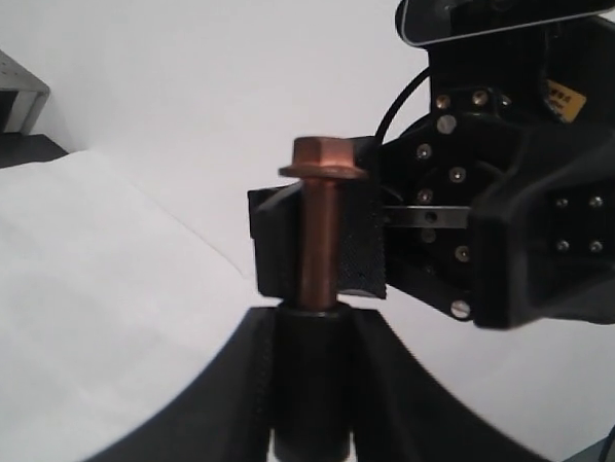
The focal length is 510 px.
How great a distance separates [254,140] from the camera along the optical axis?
0.707 meters

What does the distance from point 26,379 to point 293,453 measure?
0.401 m

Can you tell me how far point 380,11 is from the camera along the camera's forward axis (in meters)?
0.624

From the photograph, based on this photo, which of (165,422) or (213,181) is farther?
(213,181)

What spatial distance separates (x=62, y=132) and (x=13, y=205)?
9.02 inches

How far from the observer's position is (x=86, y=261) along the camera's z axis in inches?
23.03

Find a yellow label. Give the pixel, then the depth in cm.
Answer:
(563, 96), 15.5 cm

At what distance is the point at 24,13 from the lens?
737mm

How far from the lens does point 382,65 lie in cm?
64.0

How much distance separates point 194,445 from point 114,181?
74.5 cm

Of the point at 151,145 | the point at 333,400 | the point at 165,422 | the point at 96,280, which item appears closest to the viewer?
the point at 165,422

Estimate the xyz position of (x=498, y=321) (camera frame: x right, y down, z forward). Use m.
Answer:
(0.045, 0.021, 0.122)

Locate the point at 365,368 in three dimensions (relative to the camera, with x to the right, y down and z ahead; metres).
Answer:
(0.011, 0.025, 0.094)

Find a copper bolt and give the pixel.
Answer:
[318,215]

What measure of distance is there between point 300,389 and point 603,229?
93 millimetres

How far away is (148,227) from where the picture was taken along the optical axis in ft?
2.356

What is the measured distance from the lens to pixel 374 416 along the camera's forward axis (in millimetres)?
86

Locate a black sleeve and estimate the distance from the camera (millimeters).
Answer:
(310, 388), 104 millimeters

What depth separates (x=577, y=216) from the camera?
140 mm

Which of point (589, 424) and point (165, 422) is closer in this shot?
point (165, 422)
